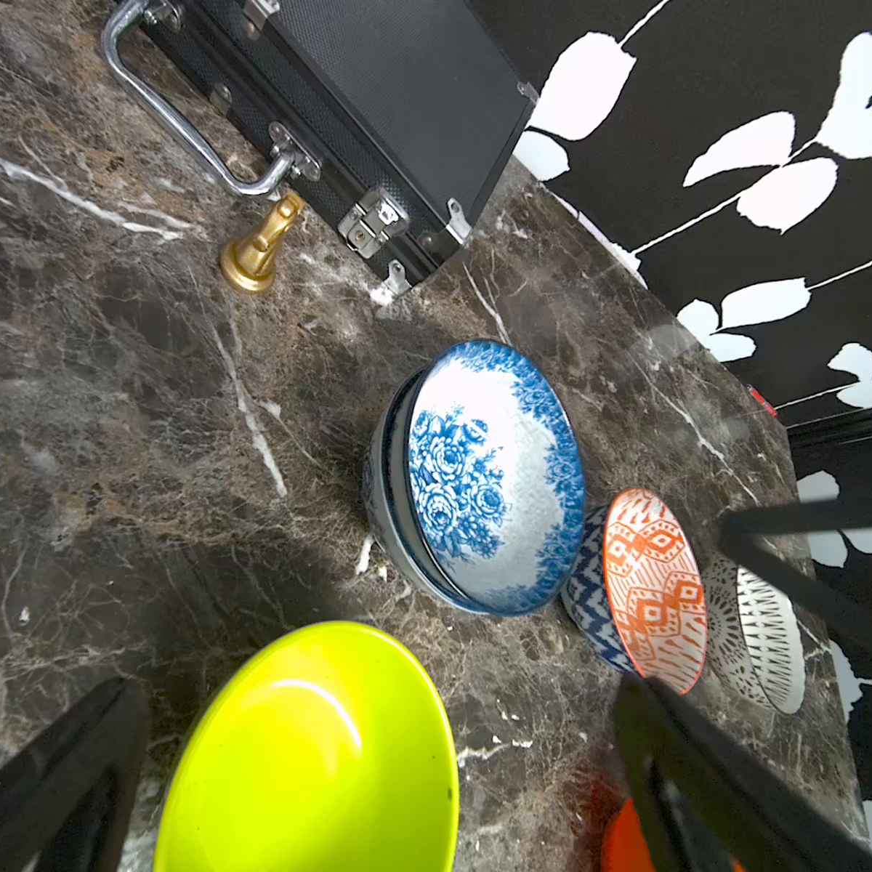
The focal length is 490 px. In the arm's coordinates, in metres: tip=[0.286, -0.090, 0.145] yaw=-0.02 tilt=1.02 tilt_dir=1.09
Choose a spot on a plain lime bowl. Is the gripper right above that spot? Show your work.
Plain lime bowl: at (317, 779)
Where the gripper would land: (230, 677)
Gap right in the image ≈ 0.056 m
Gap up in the image ≈ -0.040 m
Image right, in the arm's axes = (cos(yaw), sin(yaw)) = (cos(-0.02), sin(-0.02)) = (1.000, -0.020)
Image up, in the arm's axes = (-sin(yaw), cos(yaw)) = (0.020, 1.000)
Move = gap right × image right + gap up × image up = 0.056 × (1.000, -0.020) + (-0.040) × (0.020, 1.000) = (0.055, -0.041) m
New position = tip + move = (0.286, -0.090) + (0.055, -0.041) = (0.341, -0.131) m
Length of the move = √(0.055² + (-0.041)²) = 0.069 m
Lined up (within 0.02 m)? 0.069 ≥ 0.02, so no
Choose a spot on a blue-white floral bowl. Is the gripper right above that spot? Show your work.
Blue-white floral bowl: at (496, 482)
Where the gripper would land: (230, 677)
Gap right in the image ≈ 0.147 m
Gap up in the image ≈ 0.087 m
Image right, in the arm's axes = (cos(yaw), sin(yaw)) = (cos(-0.02), sin(-0.02)) = (1.000, -0.020)
Image up, in the arm's axes = (-sin(yaw), cos(yaw)) = (0.020, 1.000)
Move = gap right × image right + gap up × image up = 0.147 × (1.000, -0.020) + 0.087 × (0.020, 1.000) = (0.149, 0.084) m
New position = tip + move = (0.286, -0.090) + (0.149, 0.084) = (0.435, -0.006) m
Length of the move = √(0.149² + 0.084²) = 0.171 m
Lined up (within 0.02 m)? 0.171 ≥ 0.02, so no
